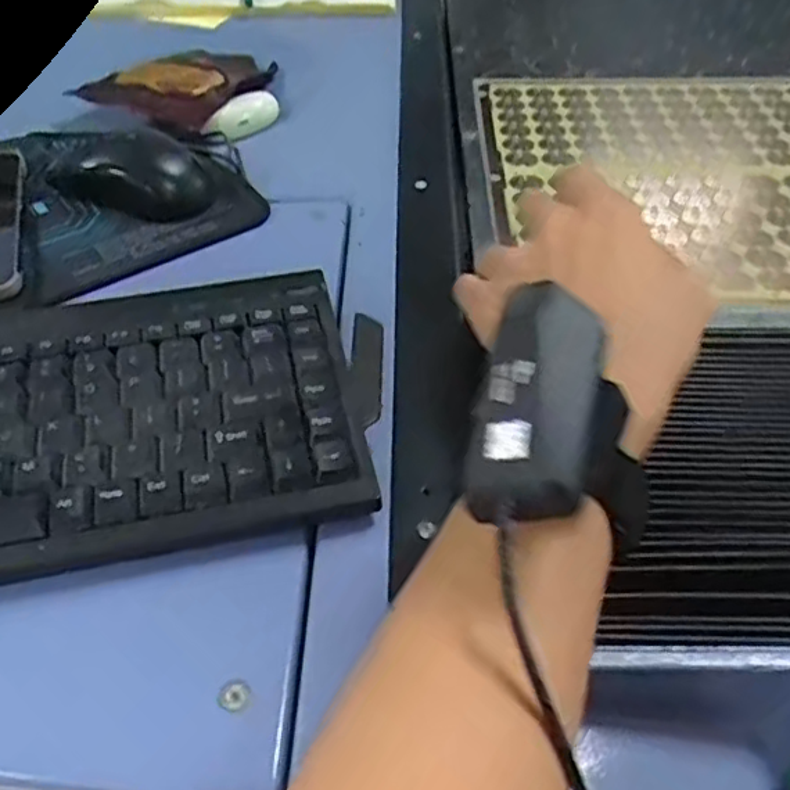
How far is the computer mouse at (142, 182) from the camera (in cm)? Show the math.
Edge pixels: (58, 157), (210, 205)
Real span ≈ 10.0 cm
Span in pixels = sqrt((210 - 58)^2 + (205 - 157)^2) = 159 px
Focal length ≈ 780 px
Distance from the camera = focal length * real span / span in pixels = 780 * 10.0 / 159 = 49.1 cm
